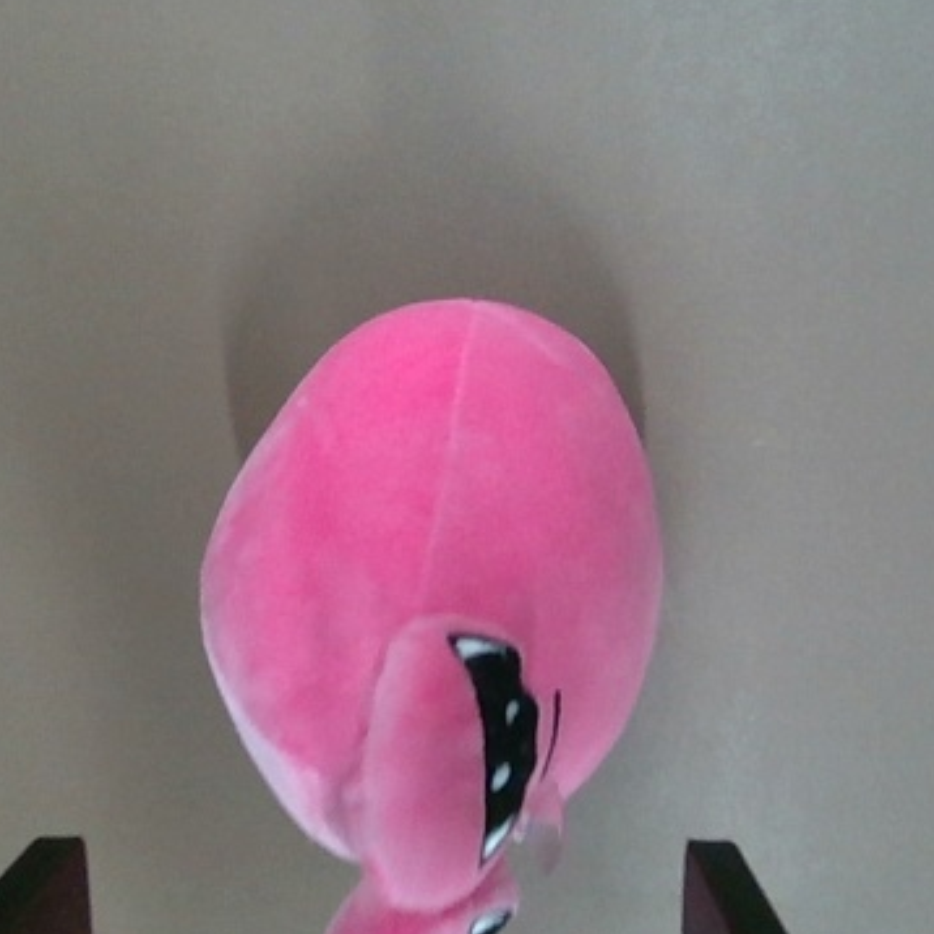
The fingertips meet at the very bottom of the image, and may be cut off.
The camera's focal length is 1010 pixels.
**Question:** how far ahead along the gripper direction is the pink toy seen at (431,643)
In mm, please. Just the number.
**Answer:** 58

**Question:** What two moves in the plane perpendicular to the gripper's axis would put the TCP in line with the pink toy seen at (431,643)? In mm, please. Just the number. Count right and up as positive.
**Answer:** [6, 31]

